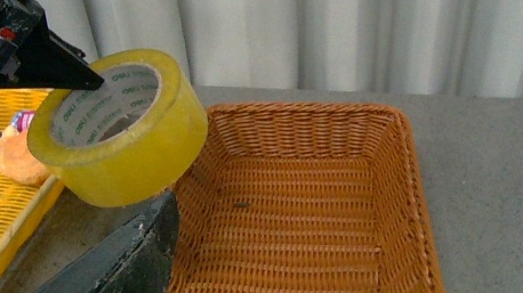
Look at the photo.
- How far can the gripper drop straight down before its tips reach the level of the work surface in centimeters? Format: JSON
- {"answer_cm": 27.6}
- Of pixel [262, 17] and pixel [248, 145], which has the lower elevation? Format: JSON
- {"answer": "pixel [248, 145]"}
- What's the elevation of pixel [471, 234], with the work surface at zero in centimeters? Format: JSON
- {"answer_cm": 0.0}
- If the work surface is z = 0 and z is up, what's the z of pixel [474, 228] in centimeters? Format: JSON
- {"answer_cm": 0.0}
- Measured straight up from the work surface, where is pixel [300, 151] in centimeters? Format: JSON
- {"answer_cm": 2.1}
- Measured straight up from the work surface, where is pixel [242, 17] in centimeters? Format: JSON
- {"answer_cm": 12.2}
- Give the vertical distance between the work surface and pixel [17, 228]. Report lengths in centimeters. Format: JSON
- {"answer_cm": 4.5}
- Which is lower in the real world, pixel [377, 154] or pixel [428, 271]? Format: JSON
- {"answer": "pixel [377, 154]"}
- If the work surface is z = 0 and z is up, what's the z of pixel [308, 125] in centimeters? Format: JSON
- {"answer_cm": 5.0}
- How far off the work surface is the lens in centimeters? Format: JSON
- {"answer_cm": 34.6}
